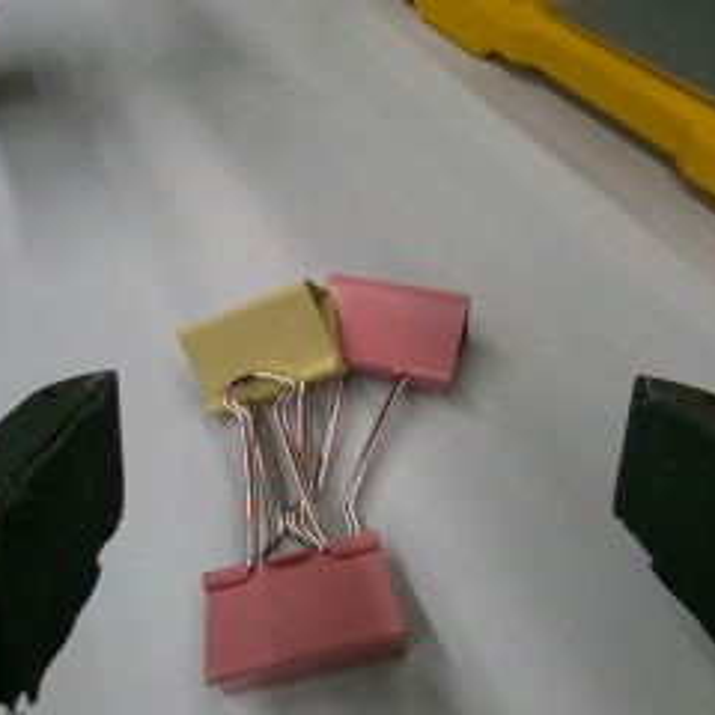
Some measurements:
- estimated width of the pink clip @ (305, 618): 25 mm
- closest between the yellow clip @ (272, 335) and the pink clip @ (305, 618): the pink clip
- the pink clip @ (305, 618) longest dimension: 41 mm
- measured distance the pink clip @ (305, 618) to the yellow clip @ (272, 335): 74 mm
